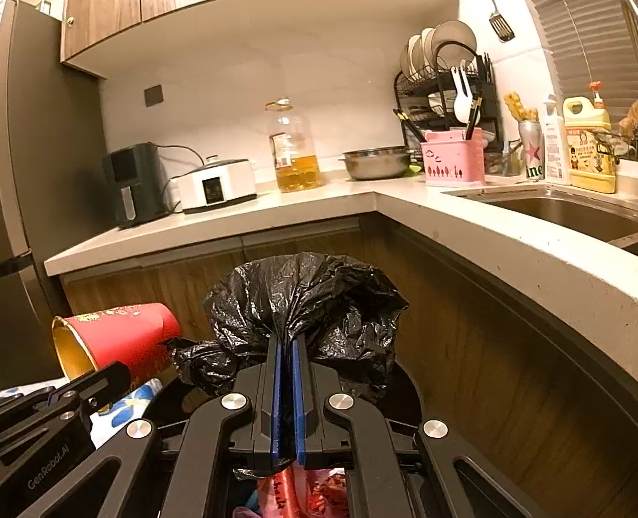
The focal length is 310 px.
* **viewer distance to the surface at <528, 156>:** 696 mm
* **distance from the surface at <240, 152> to the surface at <311, 281>:** 1178 mm
* **the surface at <444, 181> distance from the surface at <221, 53>:** 1066 mm
* **closer one (the surface at <311, 281>, the surface at <221, 53>):** the surface at <311, 281>
* **camera-to-surface at <240, 152> distance:** 1179 mm
* **farthest of the surface at <533, 363> and the surface at <444, 181>:** the surface at <444, 181>
* **the surface at <203, 64> depth estimate:** 1046 mm
